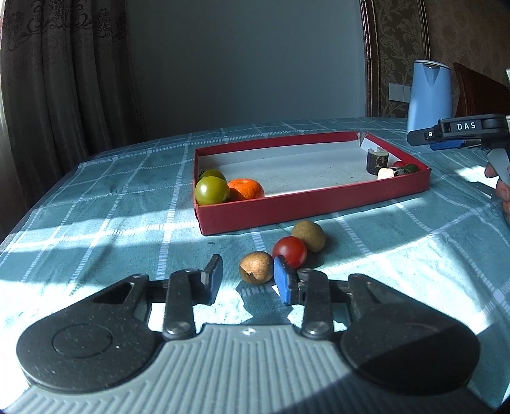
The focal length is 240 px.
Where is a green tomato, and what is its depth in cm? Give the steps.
Position in the image: (211, 190)
Opposite edges: (194, 191), (229, 188)
Apparent span = sqrt((229 - 194)**2 + (191 - 188)**2) = 35 px
Actual span ~ 3.3 cm
Distance = focal length * actual span / apparent span = 240 * 3.3 / 35 = 22.6 cm
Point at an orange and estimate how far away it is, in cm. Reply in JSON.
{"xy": [243, 189], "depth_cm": 23.7}
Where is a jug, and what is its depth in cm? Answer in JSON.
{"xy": [431, 89], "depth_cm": 44.3}
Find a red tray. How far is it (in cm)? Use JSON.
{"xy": [316, 174], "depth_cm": 33.0}
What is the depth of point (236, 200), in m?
0.232
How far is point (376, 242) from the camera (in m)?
0.199
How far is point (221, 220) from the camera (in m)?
0.222
